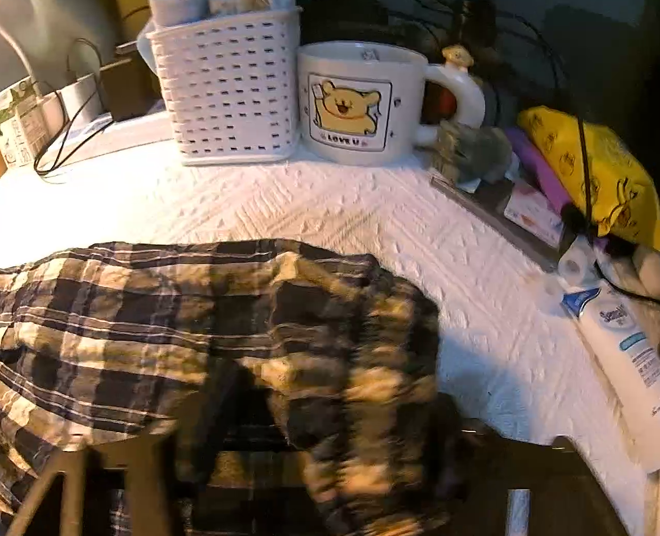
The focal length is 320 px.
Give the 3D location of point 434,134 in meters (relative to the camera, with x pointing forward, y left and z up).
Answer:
(0.214, -0.079, 0.100)

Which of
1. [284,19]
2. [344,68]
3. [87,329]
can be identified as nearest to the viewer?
[87,329]

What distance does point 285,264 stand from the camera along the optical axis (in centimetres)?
12.8

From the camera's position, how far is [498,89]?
21.0 centimetres

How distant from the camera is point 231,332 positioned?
0.394 feet

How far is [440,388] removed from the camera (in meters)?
0.12

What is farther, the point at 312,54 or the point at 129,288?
the point at 312,54

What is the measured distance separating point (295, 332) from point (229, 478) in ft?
0.19

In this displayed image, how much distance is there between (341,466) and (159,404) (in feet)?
0.23

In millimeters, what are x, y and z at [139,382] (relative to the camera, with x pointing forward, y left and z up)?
(102, 74, -44)

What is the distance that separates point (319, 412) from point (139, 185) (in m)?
0.22

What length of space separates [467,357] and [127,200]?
0.24m

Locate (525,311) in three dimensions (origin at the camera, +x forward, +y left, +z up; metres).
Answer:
(0.142, -0.102, -0.021)

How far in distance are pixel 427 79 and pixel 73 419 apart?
289 mm

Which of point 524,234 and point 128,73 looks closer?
point 524,234

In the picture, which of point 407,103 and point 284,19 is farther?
point 407,103

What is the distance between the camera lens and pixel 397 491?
77 mm

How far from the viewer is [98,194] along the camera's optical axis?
0.673 feet

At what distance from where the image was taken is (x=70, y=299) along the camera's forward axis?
4.70 inches

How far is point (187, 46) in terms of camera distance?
15.1cm

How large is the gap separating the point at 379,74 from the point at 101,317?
8.23 inches

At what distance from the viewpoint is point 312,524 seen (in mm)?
79

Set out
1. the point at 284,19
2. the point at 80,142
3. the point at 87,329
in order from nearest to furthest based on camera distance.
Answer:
the point at 87,329, the point at 284,19, the point at 80,142
